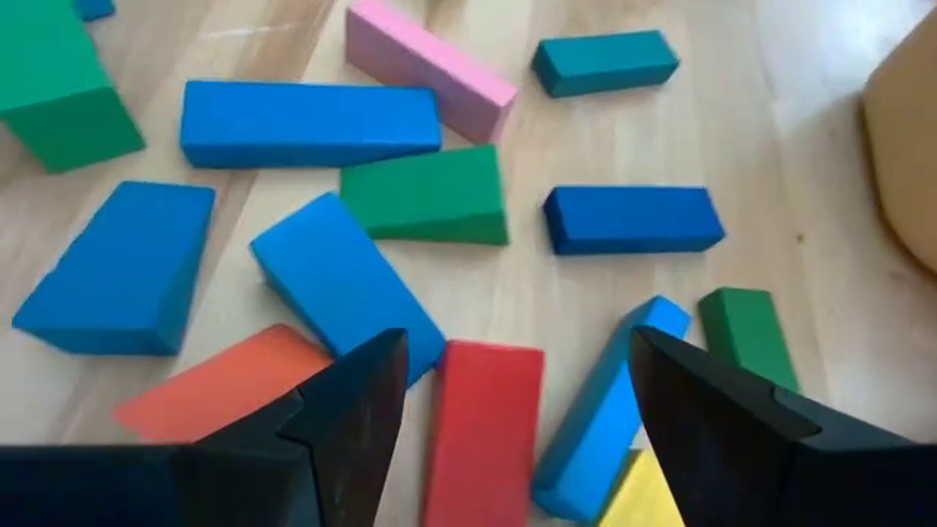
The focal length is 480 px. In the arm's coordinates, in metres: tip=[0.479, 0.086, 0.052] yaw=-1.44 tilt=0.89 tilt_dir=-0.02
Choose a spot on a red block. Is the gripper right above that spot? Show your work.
Red block: pixel (482, 429)
Going straight down, the gripper lands at: (490, 379)
Offset right in the image ≈ -0.001 m
Offset up in the image ≈ -0.013 m
Image right, in the arm's axes = (cos(yaw), sin(yaw)) = (cos(-1.44), sin(-1.44)) = (0.130, -0.991)
Image up, in the arm's axes = (-sin(yaw), cos(yaw)) = (0.991, 0.130)
Move = offset right · image right + offset up · image up = -0.001 · (0.130, -0.991) + (-0.013) · (0.991, 0.130) = (-0.013, -0.001) m
Target = tip + move = (0.479, 0.086) + (-0.013, -0.001) = (0.466, 0.085) m
Length of the move = √((-0.013)² + (-0.001)²) = 0.013 m
Lined up (within 0.02 m)? 0.013 < 0.02, so yes
